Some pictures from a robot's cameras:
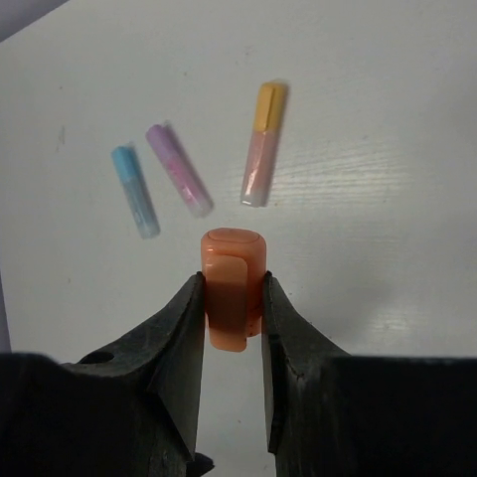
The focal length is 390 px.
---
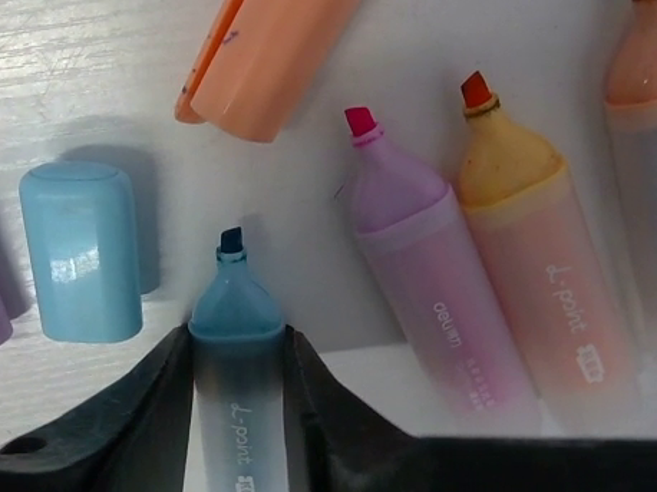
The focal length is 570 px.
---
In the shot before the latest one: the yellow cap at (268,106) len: 45mm
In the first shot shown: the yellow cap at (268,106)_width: 25mm
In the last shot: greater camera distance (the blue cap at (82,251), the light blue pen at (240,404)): the light blue pen
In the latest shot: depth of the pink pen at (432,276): 128mm
